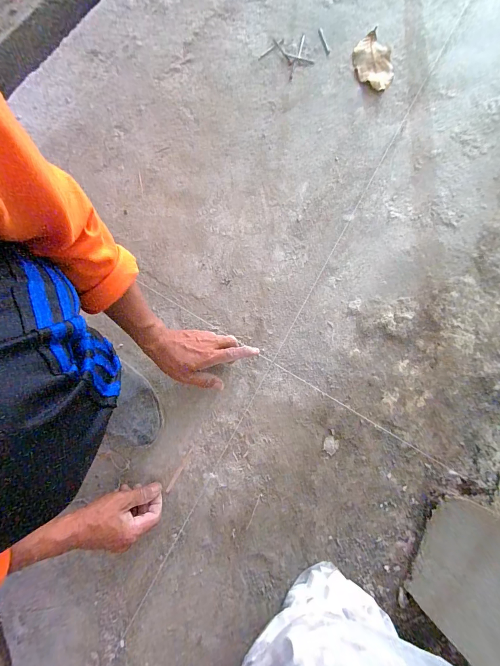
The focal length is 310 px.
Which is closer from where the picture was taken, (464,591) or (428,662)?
(428,662)

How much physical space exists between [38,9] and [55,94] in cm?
41.9

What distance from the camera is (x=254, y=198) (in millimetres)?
645

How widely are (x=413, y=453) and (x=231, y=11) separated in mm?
1083

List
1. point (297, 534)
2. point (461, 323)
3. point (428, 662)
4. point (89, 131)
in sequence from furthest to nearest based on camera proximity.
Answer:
point (89, 131)
point (461, 323)
point (297, 534)
point (428, 662)

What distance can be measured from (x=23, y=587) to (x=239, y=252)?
66.6cm

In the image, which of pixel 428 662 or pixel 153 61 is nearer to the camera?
pixel 428 662

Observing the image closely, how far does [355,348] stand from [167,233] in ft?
1.420

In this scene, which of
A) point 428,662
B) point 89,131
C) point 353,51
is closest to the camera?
point 428,662

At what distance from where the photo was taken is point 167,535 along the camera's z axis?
50.6 centimetres

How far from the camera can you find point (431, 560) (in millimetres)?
465

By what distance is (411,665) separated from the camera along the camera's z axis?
1.036 ft

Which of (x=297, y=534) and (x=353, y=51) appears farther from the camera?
(x=353, y=51)

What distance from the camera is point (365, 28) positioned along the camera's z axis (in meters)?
0.767

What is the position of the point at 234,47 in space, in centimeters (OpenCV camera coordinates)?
(-3.8, -68.3, 73.7)

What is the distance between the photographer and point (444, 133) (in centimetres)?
70.4

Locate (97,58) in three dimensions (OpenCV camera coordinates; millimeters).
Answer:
(-347, -627, 704)

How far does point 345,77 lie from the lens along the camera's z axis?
28.52 inches

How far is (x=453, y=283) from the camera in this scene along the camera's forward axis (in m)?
0.622

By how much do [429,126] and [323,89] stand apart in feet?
0.845

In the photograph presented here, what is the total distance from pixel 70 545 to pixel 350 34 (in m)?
1.177

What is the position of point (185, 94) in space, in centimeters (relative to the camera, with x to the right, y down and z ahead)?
(-14.6, -54.0, 69.8)

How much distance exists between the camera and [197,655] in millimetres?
480
